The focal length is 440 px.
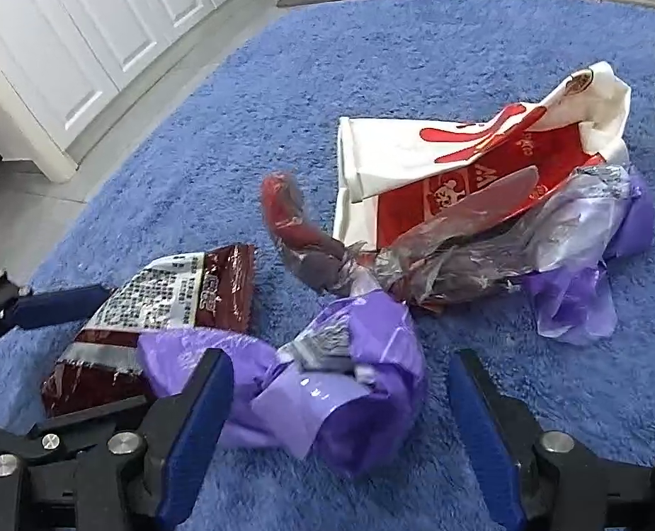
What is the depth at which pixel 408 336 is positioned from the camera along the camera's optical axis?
0.121 metres

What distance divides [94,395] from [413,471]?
4.95 inches

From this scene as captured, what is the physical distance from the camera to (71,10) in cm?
126.6

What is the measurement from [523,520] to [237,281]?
13.6cm

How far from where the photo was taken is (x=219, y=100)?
0.312 meters

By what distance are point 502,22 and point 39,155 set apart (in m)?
1.702

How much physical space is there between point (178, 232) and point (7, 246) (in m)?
1.686

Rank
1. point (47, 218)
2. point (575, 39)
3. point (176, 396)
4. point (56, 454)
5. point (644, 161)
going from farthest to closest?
1. point (47, 218)
2. point (575, 39)
3. point (644, 161)
4. point (56, 454)
5. point (176, 396)

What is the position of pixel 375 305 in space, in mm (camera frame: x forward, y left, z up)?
(129, -14, -12)

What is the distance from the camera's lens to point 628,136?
163 millimetres

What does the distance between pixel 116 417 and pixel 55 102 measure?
1694mm

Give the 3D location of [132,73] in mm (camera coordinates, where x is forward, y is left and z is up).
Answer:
(1625, 852, 820)

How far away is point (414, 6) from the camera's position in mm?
304

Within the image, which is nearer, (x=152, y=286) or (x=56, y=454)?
(x=56, y=454)

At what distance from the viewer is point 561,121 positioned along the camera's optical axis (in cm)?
14.6

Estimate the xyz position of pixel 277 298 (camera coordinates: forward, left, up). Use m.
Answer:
(0.181, 0.021, -0.014)

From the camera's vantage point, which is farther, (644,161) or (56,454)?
(644,161)

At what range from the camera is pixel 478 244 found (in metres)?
0.133

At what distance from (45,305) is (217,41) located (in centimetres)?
198.6

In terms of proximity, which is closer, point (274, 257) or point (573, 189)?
point (573, 189)

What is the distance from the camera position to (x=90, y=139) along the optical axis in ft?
5.081

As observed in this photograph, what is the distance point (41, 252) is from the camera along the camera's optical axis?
125.3cm

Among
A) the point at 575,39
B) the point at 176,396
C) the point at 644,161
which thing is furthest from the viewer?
the point at 575,39
